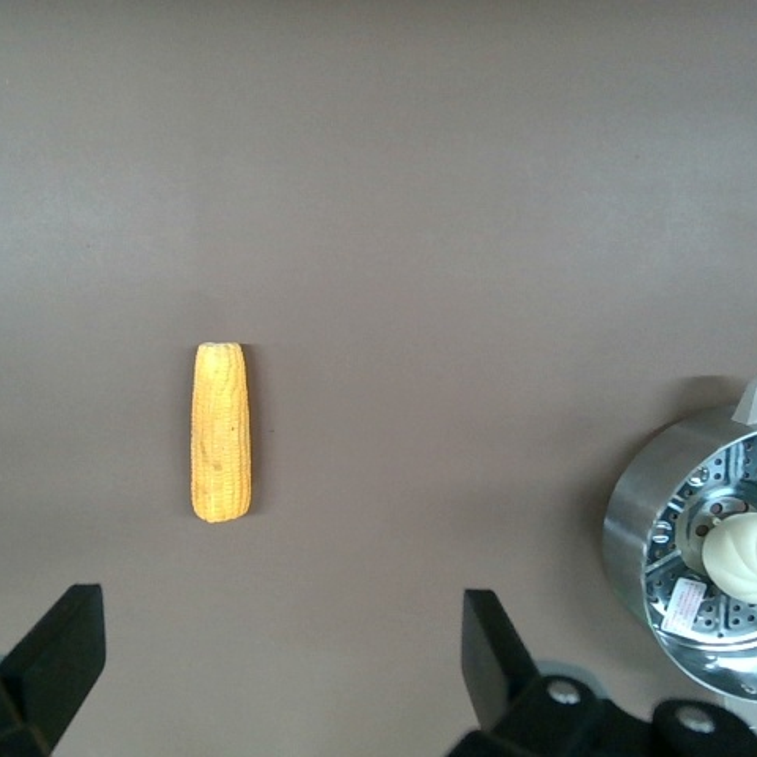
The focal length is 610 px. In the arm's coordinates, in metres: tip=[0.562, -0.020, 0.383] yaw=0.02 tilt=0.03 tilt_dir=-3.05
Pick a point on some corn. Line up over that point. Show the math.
Corn: at (221, 434)
Spot straight below the gripper: (324, 397)
Offset right in the image: about -0.084 m
Offset up in the image: about -0.023 m
Image right, in the arm's axes = (cos(yaw), sin(yaw)) = (cos(0.02), sin(0.02)) = (1.000, 0.020)
Image up, in the arm's axes = (-sin(yaw), cos(yaw)) = (-0.020, 1.000)
Move = offset right * image right + offset up * image up = -0.084 * (1.000, 0.020) + (-0.023) * (-0.020, 1.000) = (-0.084, -0.025) m
Target = tip + move = (0.562, -0.020) + (-0.084, -0.025) = (0.478, -0.045) m
Length of the move = sqrt((-0.084)^2 + (-0.025)^2) = 0.088 m
Lined up to begin with (within 0.02 m)? 0.088 >= 0.02, so no
